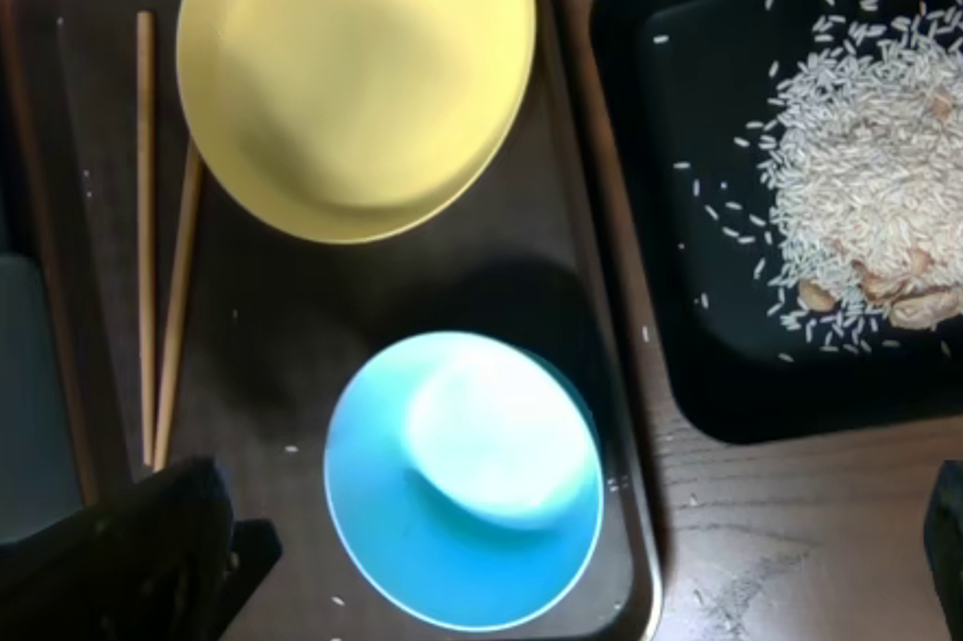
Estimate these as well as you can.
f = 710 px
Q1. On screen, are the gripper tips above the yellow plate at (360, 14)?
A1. No.

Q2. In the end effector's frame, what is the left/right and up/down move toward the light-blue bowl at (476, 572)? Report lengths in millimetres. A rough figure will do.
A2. Left 42 mm, then down 179 mm.

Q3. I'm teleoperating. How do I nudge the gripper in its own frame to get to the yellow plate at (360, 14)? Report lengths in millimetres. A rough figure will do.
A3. Left 101 mm, then up 39 mm, then forward 283 mm.

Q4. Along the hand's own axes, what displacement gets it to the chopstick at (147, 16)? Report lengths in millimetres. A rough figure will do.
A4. Left 224 mm, then up 36 mm, then forward 315 mm.

